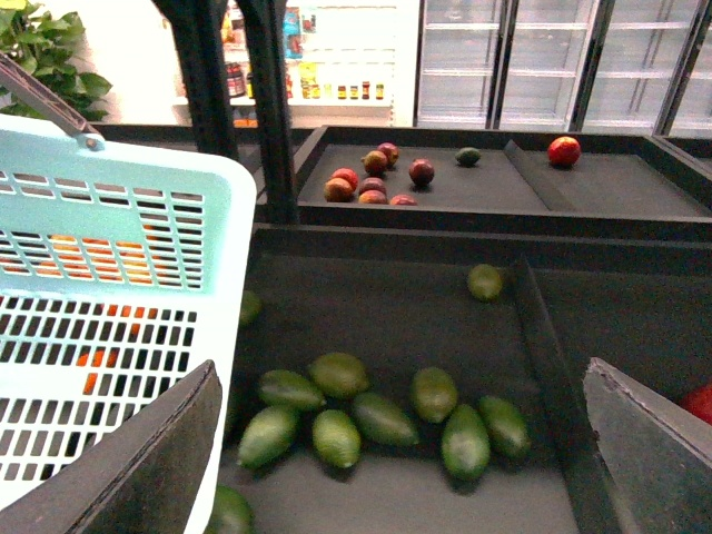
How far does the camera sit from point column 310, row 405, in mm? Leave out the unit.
583
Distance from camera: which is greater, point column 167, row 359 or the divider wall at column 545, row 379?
divider wall at column 545, row 379
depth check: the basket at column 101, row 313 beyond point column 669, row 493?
yes
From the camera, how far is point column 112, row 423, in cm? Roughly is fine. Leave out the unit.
42
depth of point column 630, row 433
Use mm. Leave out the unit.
84
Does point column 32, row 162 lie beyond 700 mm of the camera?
no
